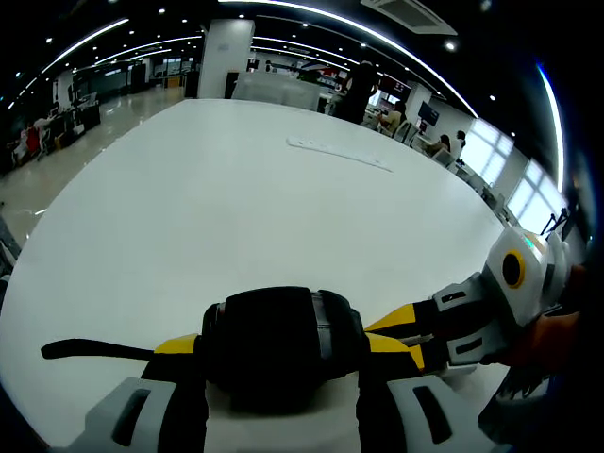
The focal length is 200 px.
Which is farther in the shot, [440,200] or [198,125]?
[440,200]

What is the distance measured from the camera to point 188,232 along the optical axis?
18.8cm

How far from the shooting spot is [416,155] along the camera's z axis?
90.2 centimetres

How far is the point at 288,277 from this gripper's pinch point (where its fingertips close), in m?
0.071

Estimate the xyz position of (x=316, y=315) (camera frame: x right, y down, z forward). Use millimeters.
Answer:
(9, 29, 72)

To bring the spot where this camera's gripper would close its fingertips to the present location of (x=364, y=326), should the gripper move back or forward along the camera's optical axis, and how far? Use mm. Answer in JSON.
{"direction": "forward", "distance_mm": 49}

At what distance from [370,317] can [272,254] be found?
116 millimetres

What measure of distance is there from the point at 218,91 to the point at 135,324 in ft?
18.029

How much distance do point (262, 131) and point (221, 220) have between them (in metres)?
0.344

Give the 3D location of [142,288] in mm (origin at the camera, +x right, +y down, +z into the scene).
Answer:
(-131, 43, 134)

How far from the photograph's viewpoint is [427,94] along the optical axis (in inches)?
143.85

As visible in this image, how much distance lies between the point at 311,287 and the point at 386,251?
4.99 inches

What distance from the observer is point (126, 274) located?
0.137 m

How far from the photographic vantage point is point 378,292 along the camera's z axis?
0.196 metres

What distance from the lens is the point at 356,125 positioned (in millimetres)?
872

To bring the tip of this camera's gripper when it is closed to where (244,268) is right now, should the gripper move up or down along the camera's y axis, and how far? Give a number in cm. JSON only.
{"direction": "up", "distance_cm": 3.2}

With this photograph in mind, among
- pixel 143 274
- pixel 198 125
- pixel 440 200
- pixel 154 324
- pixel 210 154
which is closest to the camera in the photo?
pixel 154 324

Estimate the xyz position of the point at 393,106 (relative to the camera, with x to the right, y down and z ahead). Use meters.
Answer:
(1.852, -2.449, 2.730)

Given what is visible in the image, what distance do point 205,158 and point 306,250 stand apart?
23.9cm

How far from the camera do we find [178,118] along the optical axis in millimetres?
443

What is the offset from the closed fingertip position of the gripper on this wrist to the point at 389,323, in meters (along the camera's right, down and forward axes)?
(0.077, 0.011, 0.027)

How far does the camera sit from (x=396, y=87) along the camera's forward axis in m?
2.418

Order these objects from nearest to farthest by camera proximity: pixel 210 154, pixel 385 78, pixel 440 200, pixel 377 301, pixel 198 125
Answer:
1. pixel 377 301
2. pixel 210 154
3. pixel 198 125
4. pixel 440 200
5. pixel 385 78

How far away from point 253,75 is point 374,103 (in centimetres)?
346.8

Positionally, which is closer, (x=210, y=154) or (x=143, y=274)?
(x=143, y=274)

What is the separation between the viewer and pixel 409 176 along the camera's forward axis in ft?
1.691

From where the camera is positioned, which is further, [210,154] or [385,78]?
[385,78]
